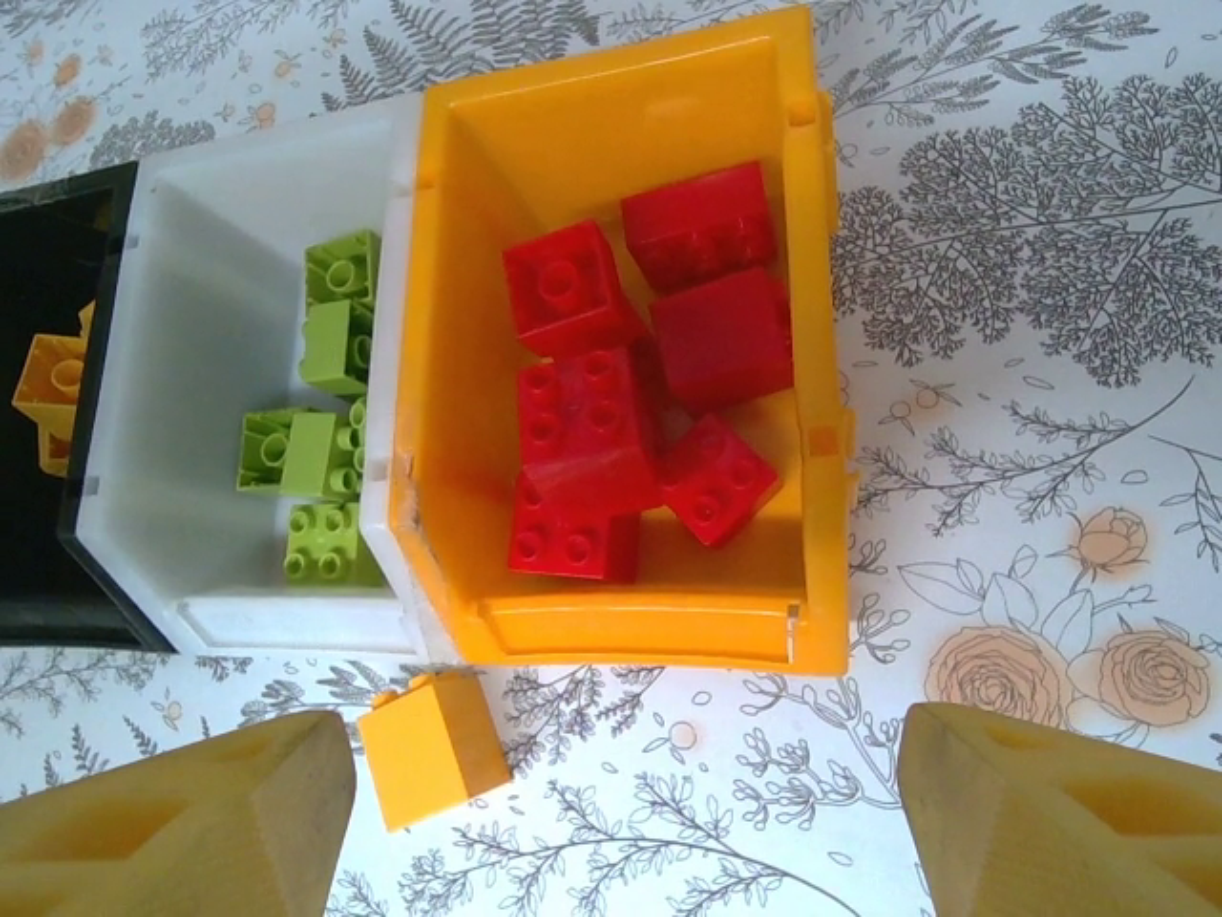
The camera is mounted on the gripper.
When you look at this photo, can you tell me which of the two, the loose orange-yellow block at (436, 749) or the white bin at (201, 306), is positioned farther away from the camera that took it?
The white bin.
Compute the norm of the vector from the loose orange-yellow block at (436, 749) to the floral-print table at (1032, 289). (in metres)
0.244 metres.
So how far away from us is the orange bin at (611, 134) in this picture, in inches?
9.3 inches.
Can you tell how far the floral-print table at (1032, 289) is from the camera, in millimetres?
240 millimetres.
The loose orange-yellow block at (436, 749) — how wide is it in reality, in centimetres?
4.3 centimetres.
